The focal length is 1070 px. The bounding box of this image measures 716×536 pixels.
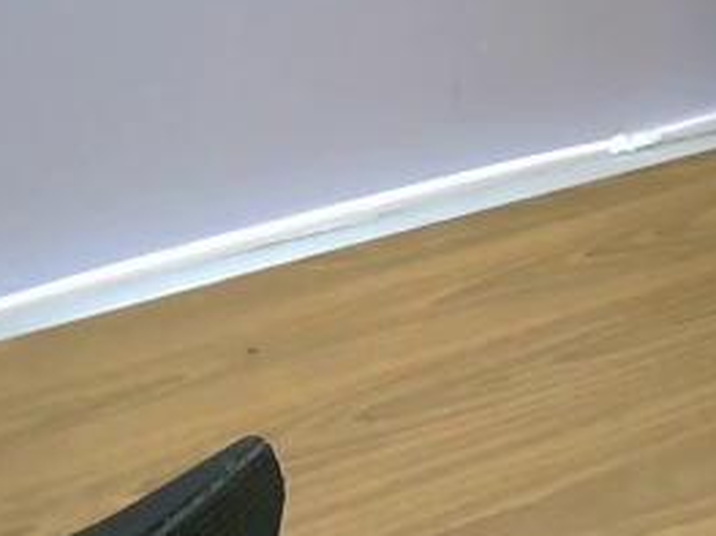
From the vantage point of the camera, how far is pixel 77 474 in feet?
1.99

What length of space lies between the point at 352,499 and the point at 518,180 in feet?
0.86

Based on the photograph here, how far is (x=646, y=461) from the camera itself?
1.742ft

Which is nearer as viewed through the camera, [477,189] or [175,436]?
[175,436]

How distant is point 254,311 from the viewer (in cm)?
67.1

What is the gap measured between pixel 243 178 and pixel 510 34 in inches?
7.54

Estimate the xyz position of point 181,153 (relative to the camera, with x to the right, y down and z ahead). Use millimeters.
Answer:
(-105, -69, 687)

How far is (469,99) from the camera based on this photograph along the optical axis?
0.69m

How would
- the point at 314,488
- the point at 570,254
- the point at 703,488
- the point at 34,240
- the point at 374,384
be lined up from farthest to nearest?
the point at 34,240 > the point at 570,254 > the point at 374,384 > the point at 314,488 > the point at 703,488

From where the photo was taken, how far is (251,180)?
70.8cm

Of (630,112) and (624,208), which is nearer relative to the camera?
(624,208)

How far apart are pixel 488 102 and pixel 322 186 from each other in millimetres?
122

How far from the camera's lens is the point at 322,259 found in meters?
0.69

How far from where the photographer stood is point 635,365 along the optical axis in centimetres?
57.8

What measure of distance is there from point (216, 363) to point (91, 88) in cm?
17.1

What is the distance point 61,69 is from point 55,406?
190 mm

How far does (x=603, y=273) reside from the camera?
0.63 m

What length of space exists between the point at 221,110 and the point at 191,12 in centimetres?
6.5

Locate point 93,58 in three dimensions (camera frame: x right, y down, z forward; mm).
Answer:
(-143, -116, 638)

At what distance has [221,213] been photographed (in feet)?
2.36

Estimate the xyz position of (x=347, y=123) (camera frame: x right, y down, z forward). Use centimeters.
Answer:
(-0.5, -9.0, 69.1)

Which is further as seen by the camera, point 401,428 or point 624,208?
point 624,208

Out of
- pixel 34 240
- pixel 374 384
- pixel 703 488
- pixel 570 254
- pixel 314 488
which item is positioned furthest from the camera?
pixel 34 240
